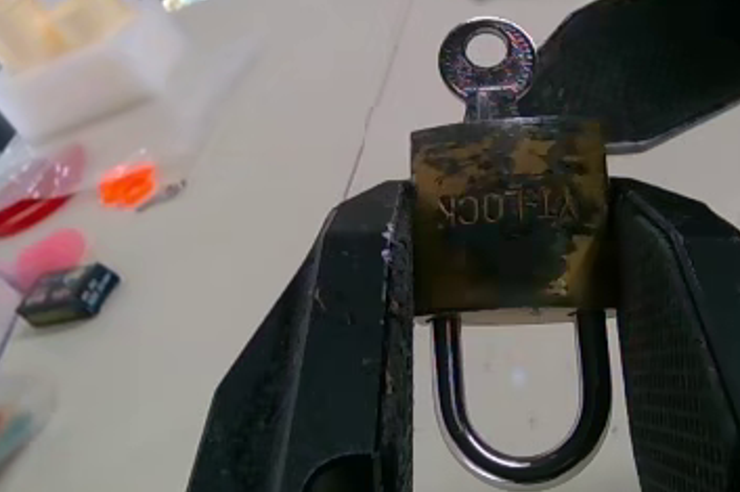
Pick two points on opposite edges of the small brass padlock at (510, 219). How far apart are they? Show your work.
Physical span ≈ 5.6 cm
Endpoints: (502, 22), (522, 487)
Apparent span = √((522 − 502)² + (487 − 22)²) = 465 px
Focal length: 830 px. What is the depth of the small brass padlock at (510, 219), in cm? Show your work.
Distance = focal length × physical span / apparent span = 830 × 5.6 / 465 = 10.0 cm
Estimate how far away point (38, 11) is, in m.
0.598
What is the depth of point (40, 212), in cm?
51.1
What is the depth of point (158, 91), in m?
0.595
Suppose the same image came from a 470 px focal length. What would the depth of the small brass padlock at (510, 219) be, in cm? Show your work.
Distance = focal length × physical span / apparent span = 470 × 5.6 / 465 = 5.7 cm
